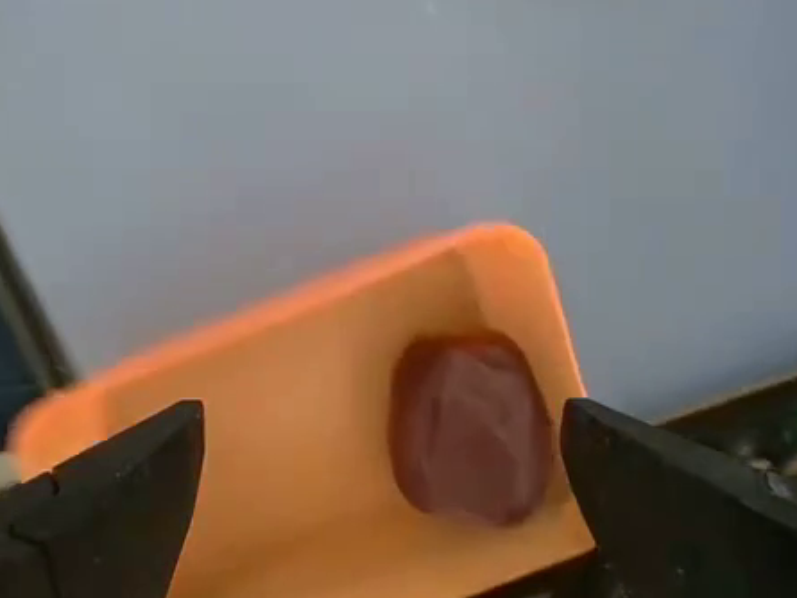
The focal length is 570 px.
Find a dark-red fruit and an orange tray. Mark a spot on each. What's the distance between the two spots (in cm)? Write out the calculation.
Dark-red fruit: pixel (470, 432), depth: about 23.4 cm
Orange tray: pixel (289, 446), depth: about 28.5 cm
Difference across the image: about 7.9 cm
Depth difference = 28.5 - 23.4 = 5.1 cm
Distance = sqrt(difference across the image^2 + depth difference^2) = sqrt(7.9^2 + 5.1^2) = 9.4 cm
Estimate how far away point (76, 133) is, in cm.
24.9
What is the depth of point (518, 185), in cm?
26.2
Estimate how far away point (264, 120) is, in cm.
25.1
